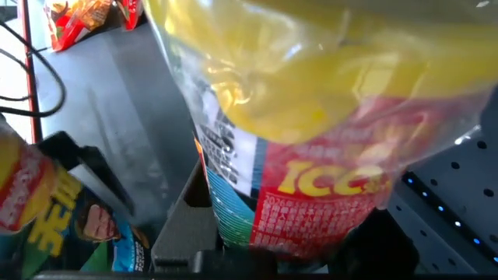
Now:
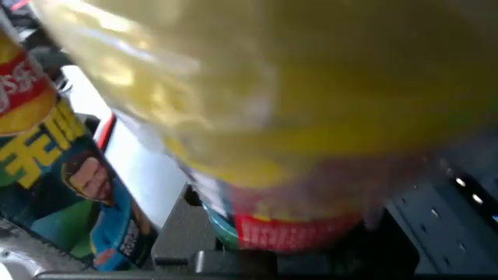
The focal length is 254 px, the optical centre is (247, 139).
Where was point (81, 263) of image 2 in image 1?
out of view
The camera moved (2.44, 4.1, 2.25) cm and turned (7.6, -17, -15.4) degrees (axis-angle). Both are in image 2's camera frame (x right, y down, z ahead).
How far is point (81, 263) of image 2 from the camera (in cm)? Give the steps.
Same point in image 1: out of view, so can't triangulate
Estimated depth ≈ 15.5 cm
